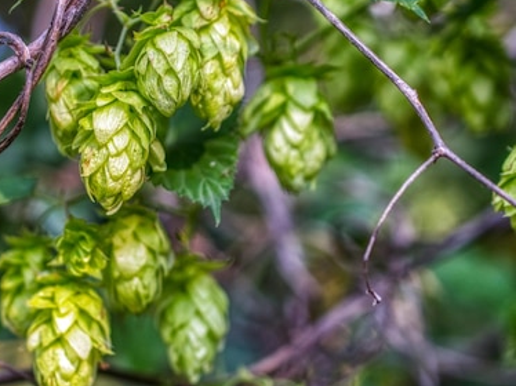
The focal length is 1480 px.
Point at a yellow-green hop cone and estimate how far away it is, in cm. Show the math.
Pixel: (117, 144)
Endpoints: (113, 212), (117, 73)
Apparent span = sqrt((117 - 113)**2 + (212 - 73)**2) = 139 px
True span ~ 3.6 cm
Depth = focal length * true span / apparent span = 1480 * 3.6 / 139 = 38.3 cm
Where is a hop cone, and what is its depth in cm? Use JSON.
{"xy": [217, 48], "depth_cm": 39.3}
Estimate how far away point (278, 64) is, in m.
0.444
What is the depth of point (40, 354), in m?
0.405
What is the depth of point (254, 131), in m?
0.442
